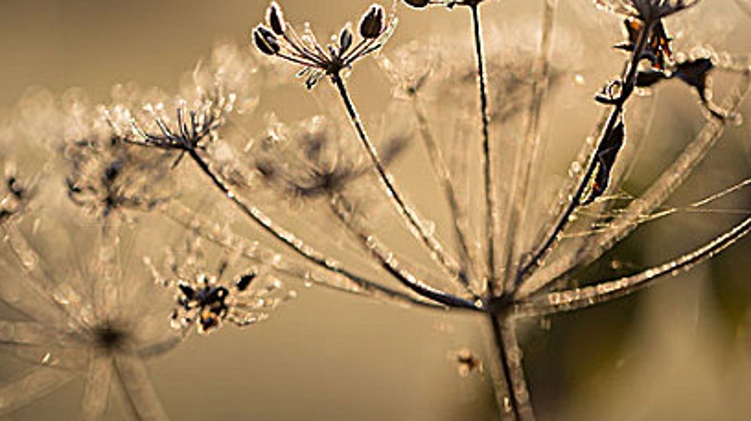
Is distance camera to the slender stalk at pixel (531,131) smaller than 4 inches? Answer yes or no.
No.
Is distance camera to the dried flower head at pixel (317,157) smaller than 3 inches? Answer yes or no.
No.
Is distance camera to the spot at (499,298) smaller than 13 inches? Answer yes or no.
Yes.
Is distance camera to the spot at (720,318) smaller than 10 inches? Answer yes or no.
Yes.
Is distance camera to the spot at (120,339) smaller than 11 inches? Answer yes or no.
Yes.
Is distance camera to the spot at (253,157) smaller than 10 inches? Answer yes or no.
Yes.
